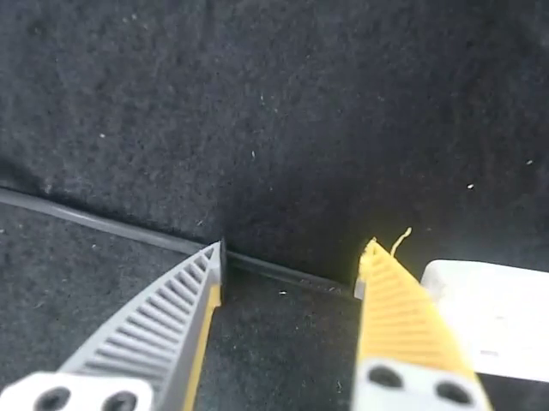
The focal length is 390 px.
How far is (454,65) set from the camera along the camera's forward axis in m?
0.11

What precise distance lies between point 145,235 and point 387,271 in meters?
0.07

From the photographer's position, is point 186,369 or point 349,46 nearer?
point 186,369

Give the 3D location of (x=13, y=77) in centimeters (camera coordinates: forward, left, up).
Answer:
(10.6, 6.8, 3.3)

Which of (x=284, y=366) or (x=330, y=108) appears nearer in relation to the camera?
(x=330, y=108)

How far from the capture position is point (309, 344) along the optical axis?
0.14 m

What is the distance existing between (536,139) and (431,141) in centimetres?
3.2

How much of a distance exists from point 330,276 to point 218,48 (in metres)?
0.08

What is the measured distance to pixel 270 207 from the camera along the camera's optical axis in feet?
0.39

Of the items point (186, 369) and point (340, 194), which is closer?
point (186, 369)

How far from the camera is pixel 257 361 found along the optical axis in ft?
0.45

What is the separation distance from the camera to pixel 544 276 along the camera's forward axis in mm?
116

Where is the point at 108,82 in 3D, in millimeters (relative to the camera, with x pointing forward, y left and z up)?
(107, 43, 32)

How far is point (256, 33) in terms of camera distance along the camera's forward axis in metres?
0.10

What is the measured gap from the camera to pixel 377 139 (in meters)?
0.12

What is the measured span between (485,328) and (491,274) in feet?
0.05

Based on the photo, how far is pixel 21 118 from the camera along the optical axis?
0.358ft
